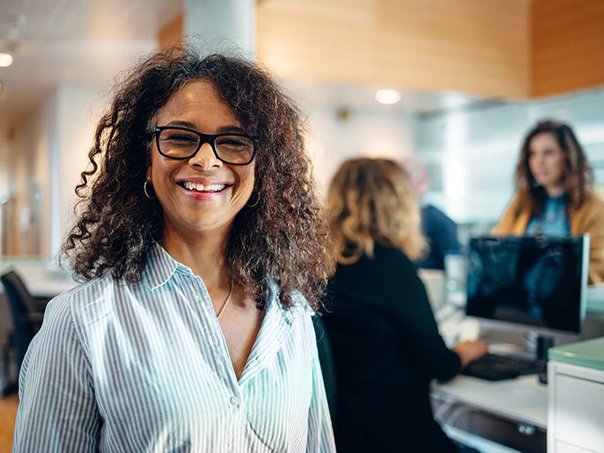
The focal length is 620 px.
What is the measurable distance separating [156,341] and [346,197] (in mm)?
1140

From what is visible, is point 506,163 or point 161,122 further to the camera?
point 506,163

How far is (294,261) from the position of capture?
1.32 meters

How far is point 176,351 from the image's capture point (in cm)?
105

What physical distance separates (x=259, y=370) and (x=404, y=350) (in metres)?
0.84

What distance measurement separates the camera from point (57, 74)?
5274 millimetres

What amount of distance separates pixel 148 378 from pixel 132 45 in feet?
13.6

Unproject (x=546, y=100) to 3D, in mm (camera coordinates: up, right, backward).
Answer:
(1086, 2104, -5362)

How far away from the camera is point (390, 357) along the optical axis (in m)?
1.84

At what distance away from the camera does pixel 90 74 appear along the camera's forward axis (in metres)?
5.36

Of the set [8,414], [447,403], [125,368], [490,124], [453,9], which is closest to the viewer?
[125,368]

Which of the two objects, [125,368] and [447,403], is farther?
[447,403]

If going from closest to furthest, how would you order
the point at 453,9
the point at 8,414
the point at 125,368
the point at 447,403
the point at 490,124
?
the point at 125,368, the point at 447,403, the point at 8,414, the point at 453,9, the point at 490,124

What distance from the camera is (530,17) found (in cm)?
532

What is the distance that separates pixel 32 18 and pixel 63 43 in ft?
1.70

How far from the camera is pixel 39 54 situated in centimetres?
471

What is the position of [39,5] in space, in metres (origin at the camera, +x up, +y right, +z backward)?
(1.33, -1.58, -3.76)

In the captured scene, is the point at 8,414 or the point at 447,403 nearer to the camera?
the point at 447,403

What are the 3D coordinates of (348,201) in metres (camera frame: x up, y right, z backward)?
(0.08, 0.15, -2.06)

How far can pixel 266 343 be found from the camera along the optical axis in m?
1.16

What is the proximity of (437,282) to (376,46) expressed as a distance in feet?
7.74

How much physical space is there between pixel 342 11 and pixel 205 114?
3.49 meters

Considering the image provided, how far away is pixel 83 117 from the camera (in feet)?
18.3
